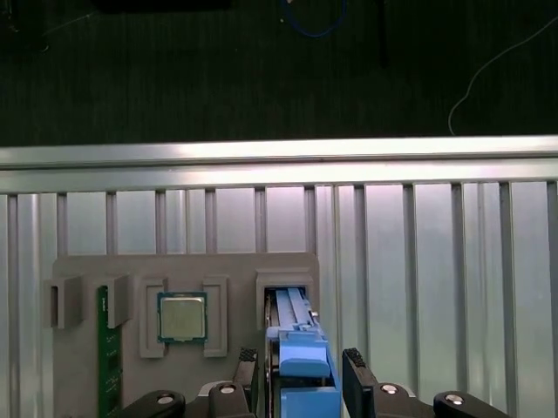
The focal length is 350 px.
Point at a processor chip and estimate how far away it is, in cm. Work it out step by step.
Location: (183, 321)
Edges: (181, 293), (183, 342)
Span in pixels = √((183 - 181)² + (342 - 293)²) = 49 px
Real span ≈ 3.6 cm
Depth = focal length · real span / span in pixels = 350 · 3.6 / 49 = 25.7 cm
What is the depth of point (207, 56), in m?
1.08
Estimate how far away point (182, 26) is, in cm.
107.8
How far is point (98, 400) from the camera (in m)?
0.24
